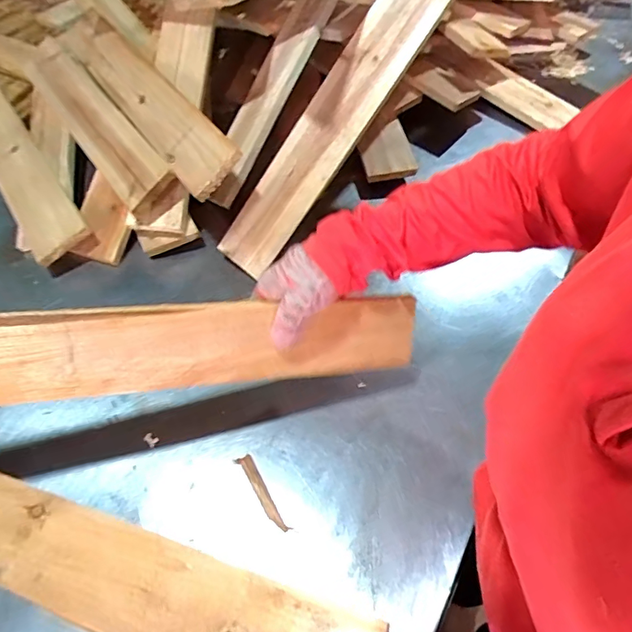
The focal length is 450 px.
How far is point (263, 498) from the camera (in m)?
0.471
